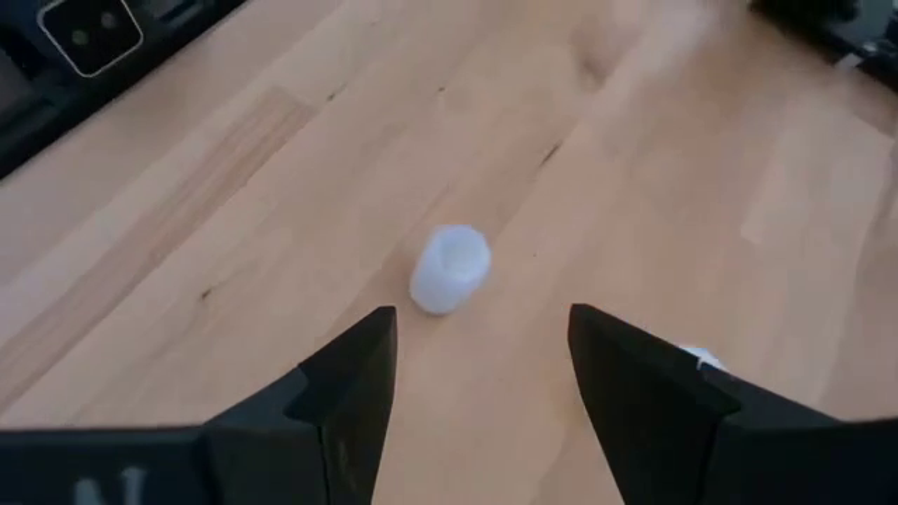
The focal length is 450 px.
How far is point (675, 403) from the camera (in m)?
0.07
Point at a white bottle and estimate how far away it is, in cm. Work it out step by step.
Position in the image: (451, 270)
Edges: (421, 255), (480, 284)
Span in pixels = √((480 - 421)² + (284 - 255)²) = 66 px
Real span ≈ 3.2 cm
Depth = focal length · real span / span in pixels = 450 · 3.2 / 66 = 21.8 cm
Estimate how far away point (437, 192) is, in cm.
29.1
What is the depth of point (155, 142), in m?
0.27
